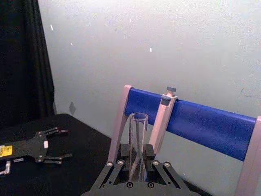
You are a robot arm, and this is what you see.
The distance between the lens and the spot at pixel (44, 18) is eighty-four centimetres.
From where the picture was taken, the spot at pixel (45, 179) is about forty-four centimetres away.
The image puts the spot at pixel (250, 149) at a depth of twenty-three centimetres.
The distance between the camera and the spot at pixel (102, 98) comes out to sixty-six centimetres.
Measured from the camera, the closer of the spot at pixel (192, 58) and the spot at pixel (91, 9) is the spot at pixel (192, 58).
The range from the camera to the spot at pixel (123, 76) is fifty-five centimetres.
